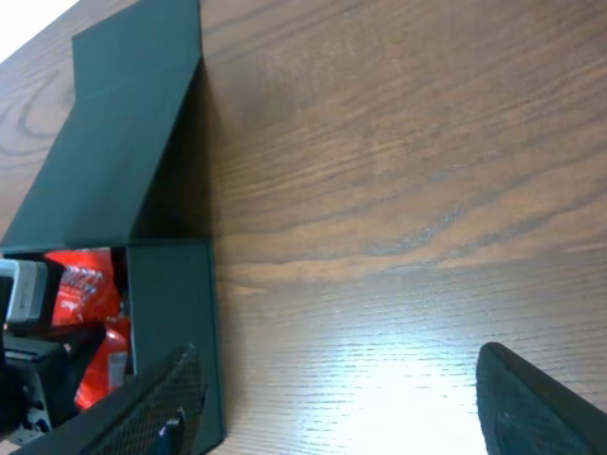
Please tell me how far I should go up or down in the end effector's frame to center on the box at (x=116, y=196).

1.6in down

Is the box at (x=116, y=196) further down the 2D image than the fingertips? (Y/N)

N

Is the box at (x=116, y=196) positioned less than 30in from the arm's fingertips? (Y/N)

Y

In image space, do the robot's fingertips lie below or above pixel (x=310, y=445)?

above

